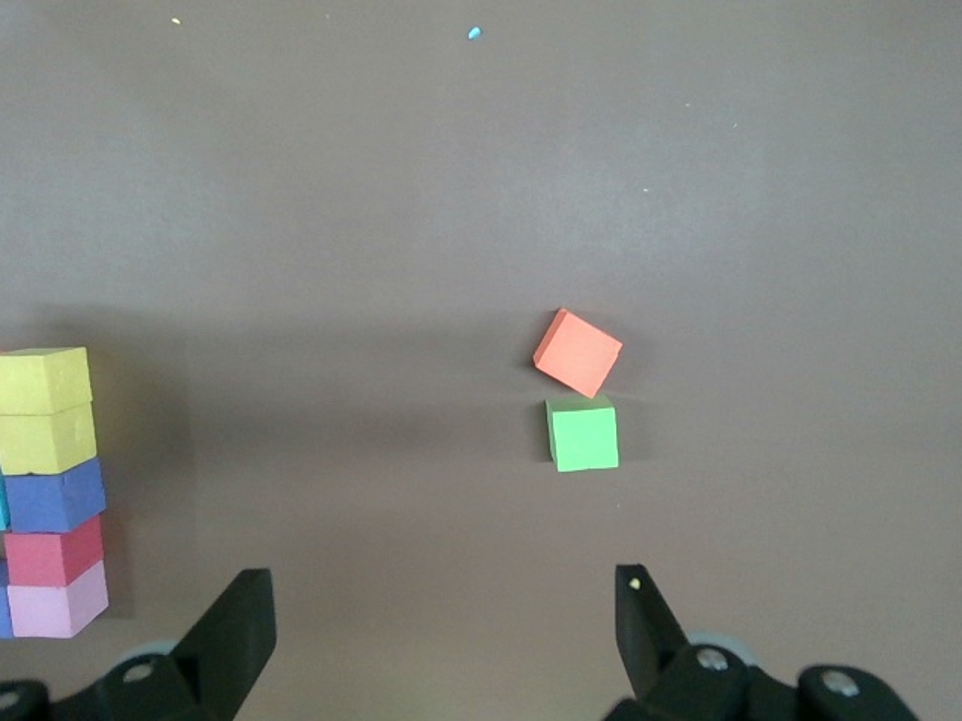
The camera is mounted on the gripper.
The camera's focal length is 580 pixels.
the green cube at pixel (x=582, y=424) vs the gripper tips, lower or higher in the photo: higher
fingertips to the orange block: 39 centimeters
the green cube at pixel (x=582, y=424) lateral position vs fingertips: 11 centimeters right
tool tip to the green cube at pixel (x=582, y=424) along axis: 38 centimeters
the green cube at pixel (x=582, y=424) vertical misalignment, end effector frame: 4 centimeters down
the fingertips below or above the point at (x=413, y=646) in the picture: above
